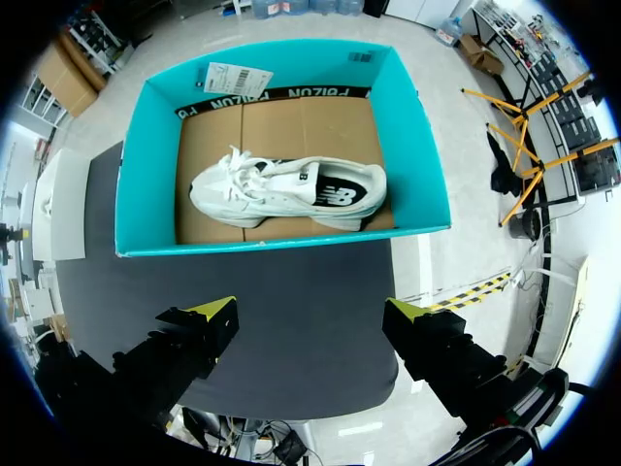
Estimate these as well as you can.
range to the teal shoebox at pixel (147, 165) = 23.4cm
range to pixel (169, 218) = 30.1cm
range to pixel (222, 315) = 8.3cm
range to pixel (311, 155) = 33.9cm
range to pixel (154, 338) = 4.8cm
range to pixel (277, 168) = 24.2cm
